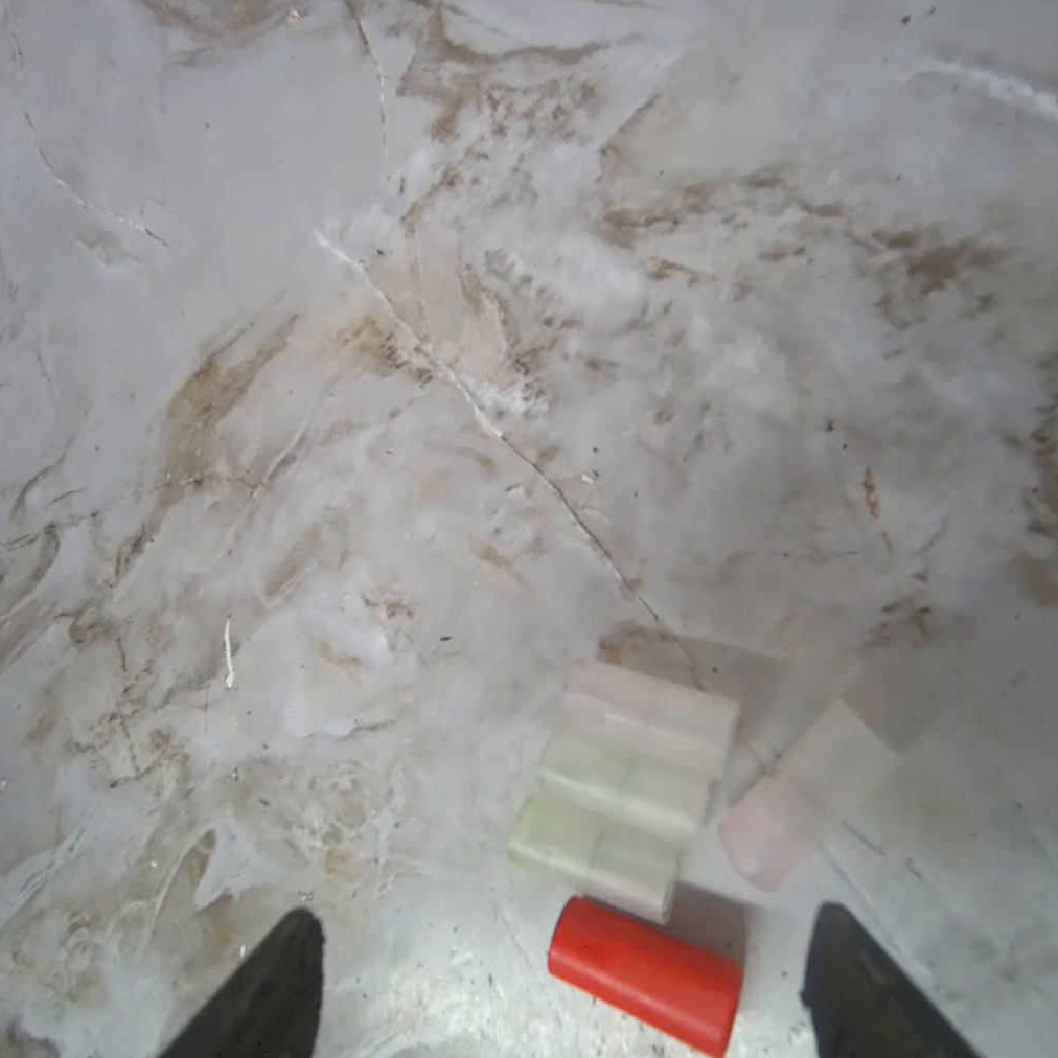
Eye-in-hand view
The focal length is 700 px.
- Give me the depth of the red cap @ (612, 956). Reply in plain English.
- It's 14.4 centimetres away.
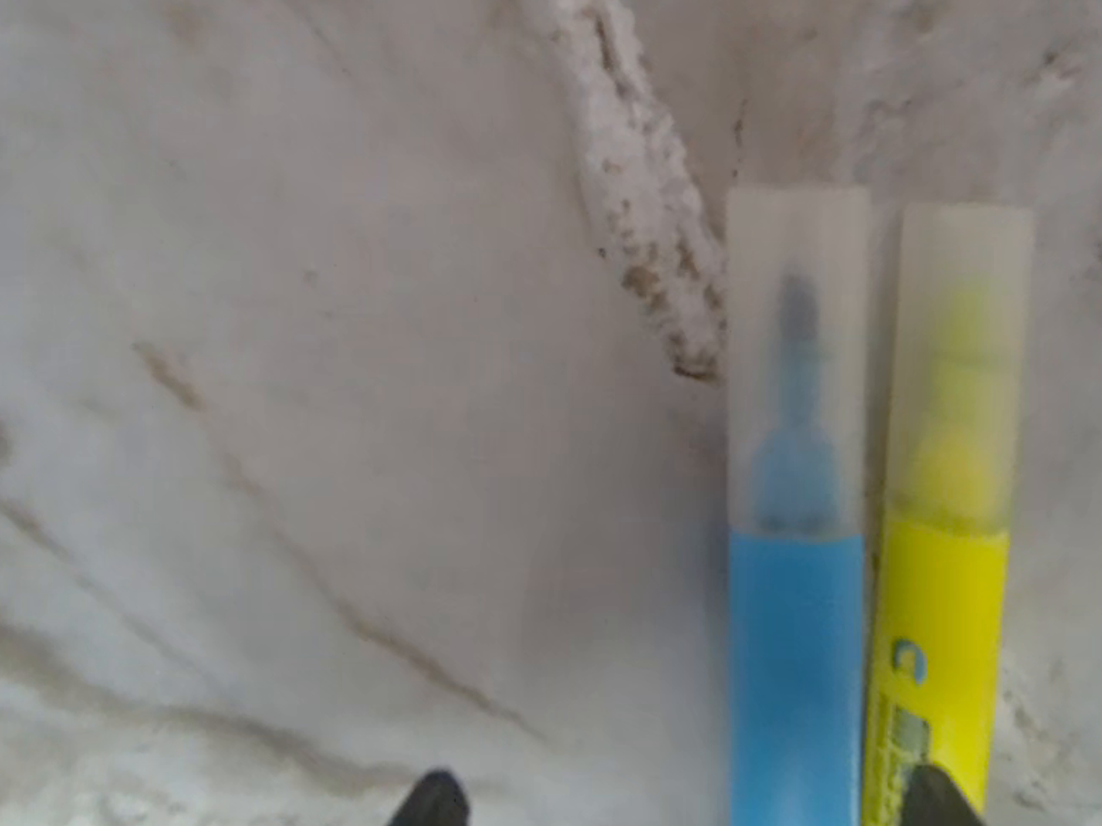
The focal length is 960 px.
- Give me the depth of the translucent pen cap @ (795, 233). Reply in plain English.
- It's 11.3 centimetres away.
